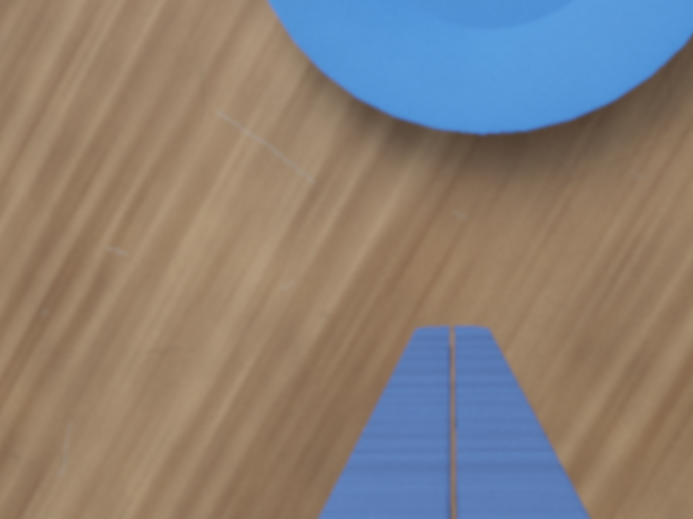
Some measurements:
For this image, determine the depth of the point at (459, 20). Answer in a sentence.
The z-distance from the camera to the point at (459, 20) is 22.9cm.

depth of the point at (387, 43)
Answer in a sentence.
By my estimate, the point at (387, 43) is 22.7cm from the camera.

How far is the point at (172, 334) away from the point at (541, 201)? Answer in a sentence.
distance from the point at (172, 334) to the point at (541, 201) is roughly 11.9cm

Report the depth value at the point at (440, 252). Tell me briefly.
Measured from the camera, the point at (440, 252) is 23.6cm away.

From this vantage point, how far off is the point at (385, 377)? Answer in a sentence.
Along the camera's viewing axis, the point at (385, 377) is 24.1cm out.

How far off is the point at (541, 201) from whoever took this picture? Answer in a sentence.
The picture puts the point at (541, 201) at a depth of 22.9cm.

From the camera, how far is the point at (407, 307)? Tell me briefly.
The point at (407, 307) is at a depth of 23.9cm.

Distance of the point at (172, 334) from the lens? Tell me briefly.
The scene depth at the point at (172, 334) is 25.7cm.

